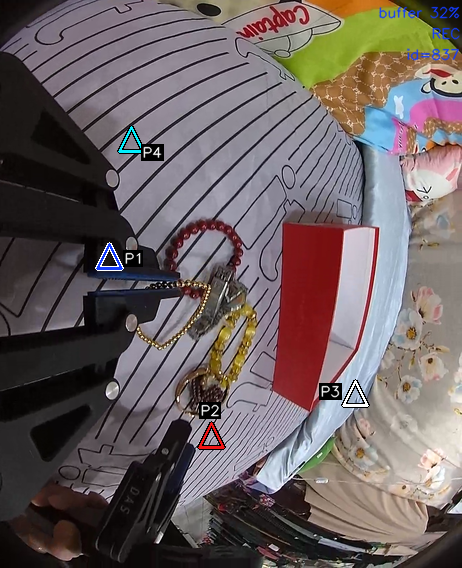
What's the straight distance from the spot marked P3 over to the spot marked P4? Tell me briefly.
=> About 119.3 cm, straight-line.
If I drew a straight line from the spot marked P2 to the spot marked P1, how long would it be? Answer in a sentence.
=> It's about 24.9 cm.
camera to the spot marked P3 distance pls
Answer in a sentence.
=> I'd estimate 85.6 cm.
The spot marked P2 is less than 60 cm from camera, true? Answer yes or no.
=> Yes.
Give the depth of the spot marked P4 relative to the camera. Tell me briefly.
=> Estimated at 10.2 cm.
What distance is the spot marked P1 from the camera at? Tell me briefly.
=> Roughly 6.5 cm.
